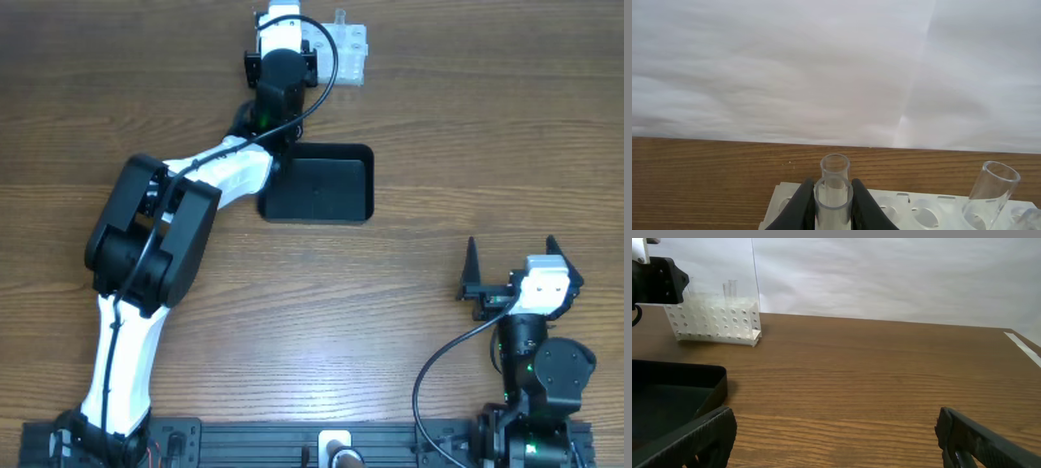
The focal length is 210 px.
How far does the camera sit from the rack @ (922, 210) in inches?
approx. 5.5 inches
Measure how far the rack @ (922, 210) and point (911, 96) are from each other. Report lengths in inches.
approx. 6.6 inches
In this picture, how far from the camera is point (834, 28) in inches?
approx. 9.1 inches
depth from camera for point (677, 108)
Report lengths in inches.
approx. 11.8 inches
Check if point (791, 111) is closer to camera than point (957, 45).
no
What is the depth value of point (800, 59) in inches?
approx. 9.9 inches
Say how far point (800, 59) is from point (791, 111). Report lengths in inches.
approx. 3.0 inches
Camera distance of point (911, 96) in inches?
approx. 10.8 inches
